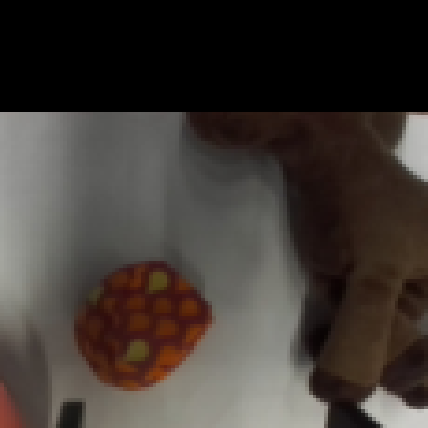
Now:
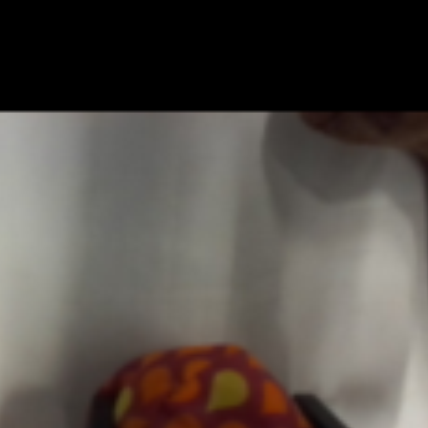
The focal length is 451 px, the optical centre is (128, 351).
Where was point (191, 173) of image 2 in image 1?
[137, 167]
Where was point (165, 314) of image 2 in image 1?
[126, 255]
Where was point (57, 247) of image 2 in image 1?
[58, 217]
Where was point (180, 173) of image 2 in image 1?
[130, 168]
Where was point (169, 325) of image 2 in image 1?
[129, 262]
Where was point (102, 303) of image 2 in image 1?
[87, 250]
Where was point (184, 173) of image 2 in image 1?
[132, 167]
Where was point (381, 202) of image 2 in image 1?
[256, 179]
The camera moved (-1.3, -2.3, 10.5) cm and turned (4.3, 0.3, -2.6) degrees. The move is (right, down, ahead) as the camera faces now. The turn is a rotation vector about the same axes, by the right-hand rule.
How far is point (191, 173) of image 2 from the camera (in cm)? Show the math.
In image 1: (137, 167)
Lens distortion: small
With the camera's turn undone = (137, 167) rotated by (-4.3, -0.3, 2.6) degrees = (142, 206)
Parallax in x = 142 − 191 = -49 px
Pixels from centre = 142 − 128 = 14 px
Depth = (focal length × move right − pixels from centre × move ahead) / parallax = (451 × (-1.3) − 14 × 10.5) / (-49) = (-586.3 − 147) / (-49) = -733.3 / (-49) = 15.0 cm
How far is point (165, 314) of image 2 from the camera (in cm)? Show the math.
In image 1: (126, 255)
Lens distortion: small
With the camera's turn undone = (126, 255) rotated by (-4.3, -0.3, 2.6) degrees = (127, 290)
Parallax in x = 127 − 165 = -38 px
Pixels from centre = 127 − 128 = -1 px
Depth = (focal length × move right − pixels from centre × move ahead) / parallax = (451 × (-1.3) − (-1) × 10.5) / (-38) = (-586.3 − (-10.5)) / (-38) = -575.8 / (-38) = 15.2 cm
